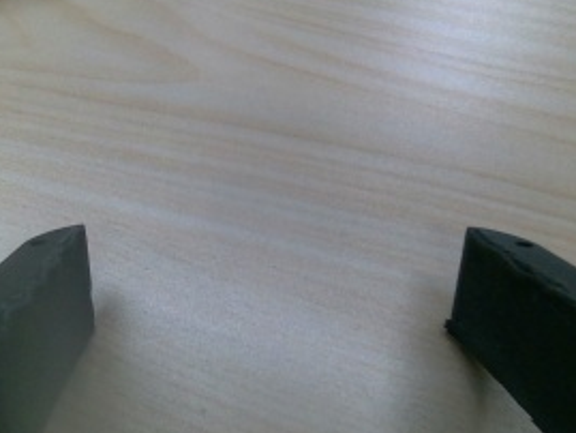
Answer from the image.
The point at [178, 281] has a depth from the camera of 113 millimeters.
Between the point at [296, 296] and the point at [405, 181], the one that comes first in depth is the point at [296, 296].
The distance from the camera to the point at [525, 187] is 138 millimeters.
Between the point at [525, 264] and the point at [459, 191], the one more in the foreground is the point at [525, 264].
